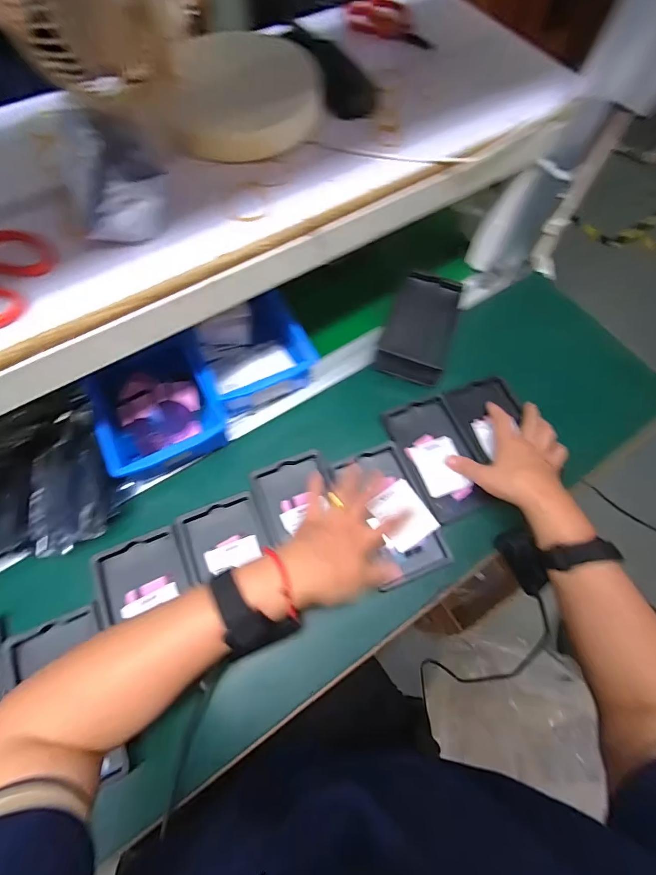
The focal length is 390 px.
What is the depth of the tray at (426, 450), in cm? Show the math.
Opposite edges: (407, 405), (470, 512)
Real span ≈ 16.0 cm
Span in the image = sqrt((470 - 407)^2 + (512 - 405)^2) = 124 px
Distance = focal length * real span / span in the image = 390 * 16.0 / 124 = 50.3 cm
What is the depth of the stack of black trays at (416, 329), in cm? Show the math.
Opposite edges: (436, 276), (404, 379)
Real span ≈ 15.6 cm
Span in the image = sqrt((436 - 404)^2 + (379 - 276)^2) = 108 px
Distance = focal length * real span / span in the image = 390 * 15.6 / 108 = 56.3 cm
